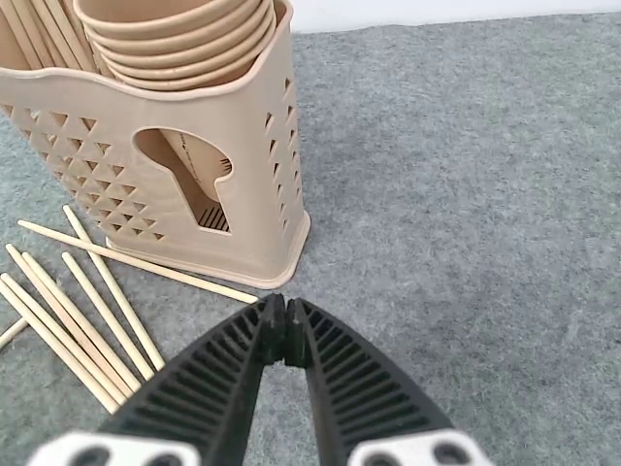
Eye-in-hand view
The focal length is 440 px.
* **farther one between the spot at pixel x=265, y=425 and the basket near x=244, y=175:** The spot at pixel x=265, y=425
